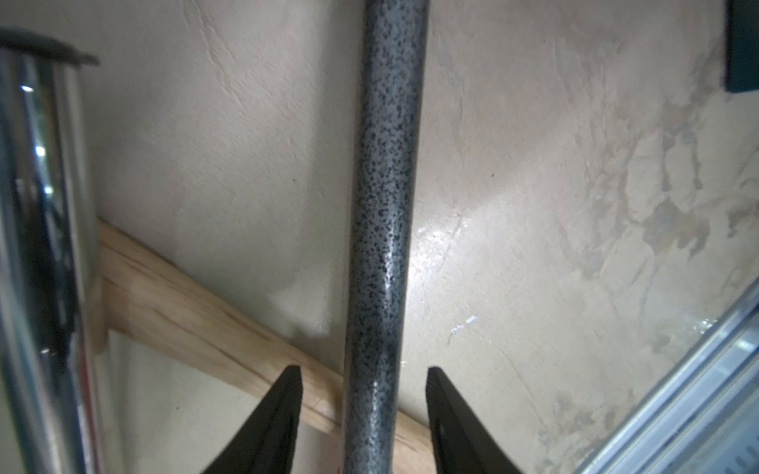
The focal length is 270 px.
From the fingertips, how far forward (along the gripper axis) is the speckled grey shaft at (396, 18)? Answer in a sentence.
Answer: Only counting the approach direction, the speckled grey shaft at (396, 18) is forward of the fingertip plane by 4.6 centimeters.
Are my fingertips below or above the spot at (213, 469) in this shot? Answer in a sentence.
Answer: In the shot, the fingertips are above the spot at (213, 469).
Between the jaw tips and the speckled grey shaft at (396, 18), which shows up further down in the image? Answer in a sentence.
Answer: The jaw tips are further down in the image.
